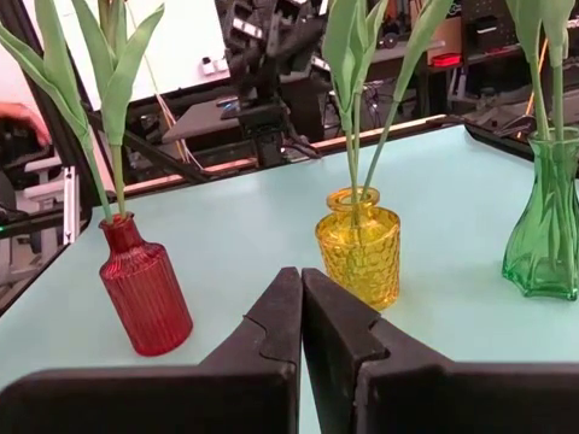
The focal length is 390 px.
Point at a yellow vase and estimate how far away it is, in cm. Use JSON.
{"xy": [360, 242], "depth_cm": 31.5}
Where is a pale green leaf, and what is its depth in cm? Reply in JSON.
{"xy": [115, 100], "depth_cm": 27.7}
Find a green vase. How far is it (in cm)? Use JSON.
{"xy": [549, 259], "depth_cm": 30.6}
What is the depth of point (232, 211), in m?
0.612
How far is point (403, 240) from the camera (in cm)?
44.0
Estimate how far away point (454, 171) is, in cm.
57.5
